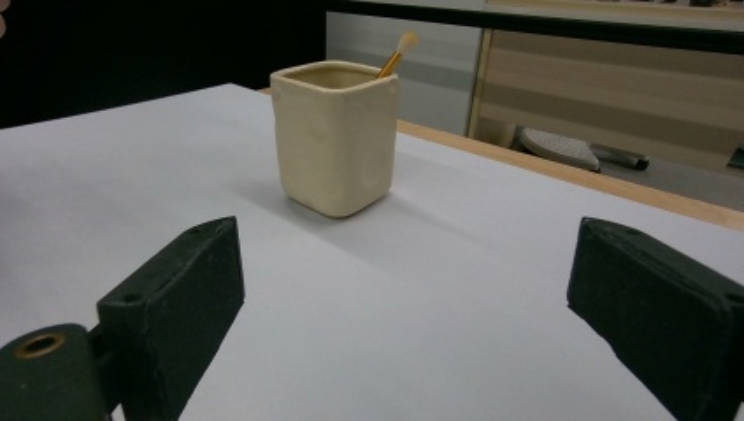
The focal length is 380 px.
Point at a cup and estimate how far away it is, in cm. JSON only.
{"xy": [336, 135], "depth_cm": 26.8}
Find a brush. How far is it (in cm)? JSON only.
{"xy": [397, 53], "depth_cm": 29.0}
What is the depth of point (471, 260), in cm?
27.5
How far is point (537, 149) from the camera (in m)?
1.806
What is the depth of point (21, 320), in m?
0.217
